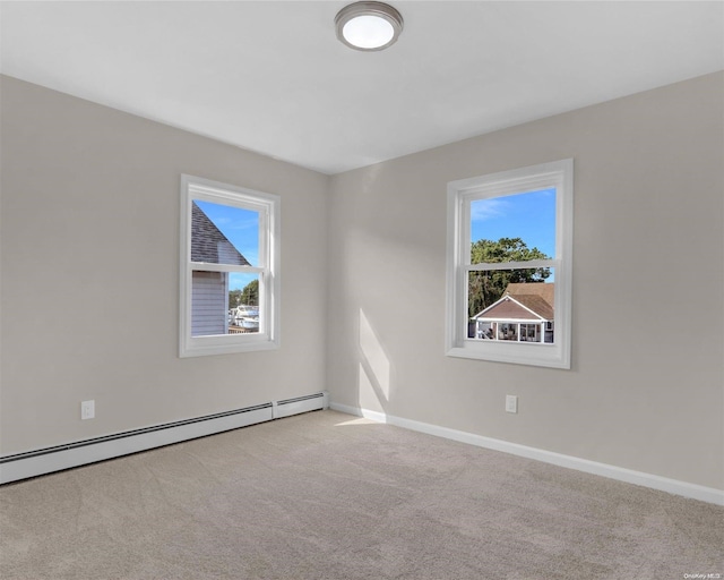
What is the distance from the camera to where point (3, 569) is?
1.83m

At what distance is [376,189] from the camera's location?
425cm

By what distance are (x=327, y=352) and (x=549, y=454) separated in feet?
7.87

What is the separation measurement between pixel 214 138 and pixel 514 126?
2.47 meters

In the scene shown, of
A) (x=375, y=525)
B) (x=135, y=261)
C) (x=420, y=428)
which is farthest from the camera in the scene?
(x=420, y=428)

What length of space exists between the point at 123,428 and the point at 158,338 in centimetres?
69

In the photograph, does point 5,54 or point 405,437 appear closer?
point 5,54

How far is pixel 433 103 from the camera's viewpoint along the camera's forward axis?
117 inches

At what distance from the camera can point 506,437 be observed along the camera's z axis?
3.31 m

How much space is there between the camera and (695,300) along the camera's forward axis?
255 cm

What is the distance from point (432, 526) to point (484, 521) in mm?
291

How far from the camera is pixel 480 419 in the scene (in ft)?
11.3

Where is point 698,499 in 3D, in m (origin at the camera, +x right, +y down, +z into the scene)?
(1.97, 1.22, 2.51)

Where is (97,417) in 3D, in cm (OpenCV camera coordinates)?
(-185, 89, 302)

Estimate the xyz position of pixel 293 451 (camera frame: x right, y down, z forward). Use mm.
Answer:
(-526, 1238, 3299)

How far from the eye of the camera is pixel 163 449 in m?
3.29

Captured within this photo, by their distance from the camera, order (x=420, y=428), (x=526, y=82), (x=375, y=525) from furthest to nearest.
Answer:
(x=420, y=428)
(x=526, y=82)
(x=375, y=525)

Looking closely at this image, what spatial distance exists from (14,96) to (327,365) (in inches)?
132

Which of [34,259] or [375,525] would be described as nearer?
[375,525]

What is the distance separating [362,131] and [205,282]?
1.86 m

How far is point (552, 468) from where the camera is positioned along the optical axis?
2988mm

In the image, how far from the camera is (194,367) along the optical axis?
11.8ft
